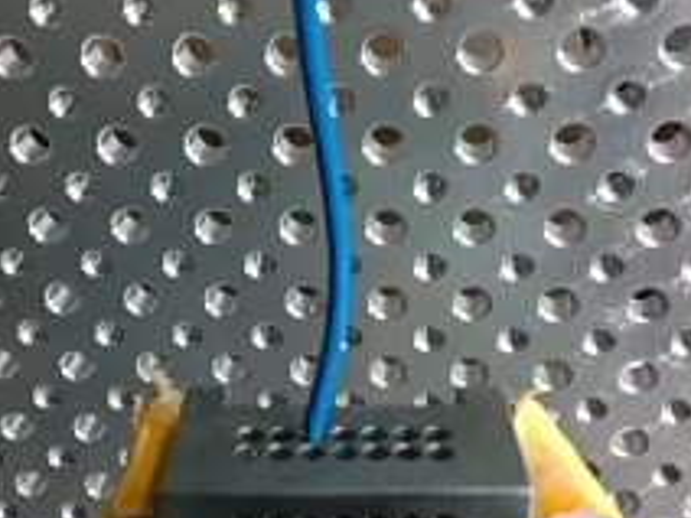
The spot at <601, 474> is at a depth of 0.254 metres.
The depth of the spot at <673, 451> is 0.249 metres.
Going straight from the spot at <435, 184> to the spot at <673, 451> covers 0.094 metres.
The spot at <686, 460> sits 0.250 metres from the camera.
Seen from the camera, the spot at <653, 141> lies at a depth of 0.216 metres.
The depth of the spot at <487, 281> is 0.230 metres.
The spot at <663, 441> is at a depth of 0.248 metres.
